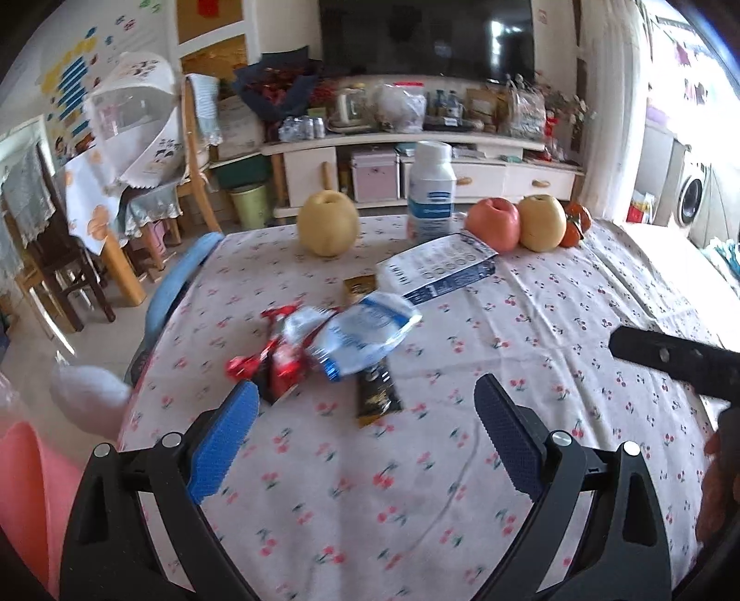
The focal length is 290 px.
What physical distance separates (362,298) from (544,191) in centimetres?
162.4

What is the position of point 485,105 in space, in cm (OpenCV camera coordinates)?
(65.2, -106.7, 116.8)

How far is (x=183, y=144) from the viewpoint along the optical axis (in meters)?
0.902

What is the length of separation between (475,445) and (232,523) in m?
0.175

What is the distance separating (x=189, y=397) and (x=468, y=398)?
0.234m

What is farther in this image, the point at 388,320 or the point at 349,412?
the point at 388,320

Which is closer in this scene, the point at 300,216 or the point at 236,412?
the point at 236,412

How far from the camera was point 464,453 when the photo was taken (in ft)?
0.543

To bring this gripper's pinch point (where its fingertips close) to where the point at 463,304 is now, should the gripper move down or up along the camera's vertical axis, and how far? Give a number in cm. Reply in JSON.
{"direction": "up", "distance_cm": 3.2}

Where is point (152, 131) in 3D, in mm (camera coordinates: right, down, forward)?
(-946, -757, 815)

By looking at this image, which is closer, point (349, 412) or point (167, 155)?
point (349, 412)

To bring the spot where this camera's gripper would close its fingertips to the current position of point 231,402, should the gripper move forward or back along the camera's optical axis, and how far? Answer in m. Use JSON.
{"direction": "back", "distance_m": 0.042}

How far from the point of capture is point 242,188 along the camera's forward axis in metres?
1.297

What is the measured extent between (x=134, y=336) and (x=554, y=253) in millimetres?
1393

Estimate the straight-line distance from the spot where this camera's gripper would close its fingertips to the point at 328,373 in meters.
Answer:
0.068

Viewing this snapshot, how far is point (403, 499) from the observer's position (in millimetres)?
146

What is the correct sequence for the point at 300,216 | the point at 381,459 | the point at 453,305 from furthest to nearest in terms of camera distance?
the point at 300,216 → the point at 453,305 → the point at 381,459

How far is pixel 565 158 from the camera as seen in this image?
1.282m

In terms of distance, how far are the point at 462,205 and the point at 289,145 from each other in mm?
905

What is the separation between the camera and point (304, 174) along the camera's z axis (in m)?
1.216

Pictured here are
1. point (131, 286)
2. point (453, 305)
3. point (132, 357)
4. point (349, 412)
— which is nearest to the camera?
point (349, 412)

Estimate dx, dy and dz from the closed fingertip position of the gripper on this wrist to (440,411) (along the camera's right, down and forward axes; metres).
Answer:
(0.055, 0.045, 0.062)

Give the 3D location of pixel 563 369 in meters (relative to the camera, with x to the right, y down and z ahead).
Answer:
(0.176, 0.060, 0.203)

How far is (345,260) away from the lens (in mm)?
348

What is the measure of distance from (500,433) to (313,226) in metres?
0.295

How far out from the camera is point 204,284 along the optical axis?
1.081 ft

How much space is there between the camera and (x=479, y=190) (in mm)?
1302
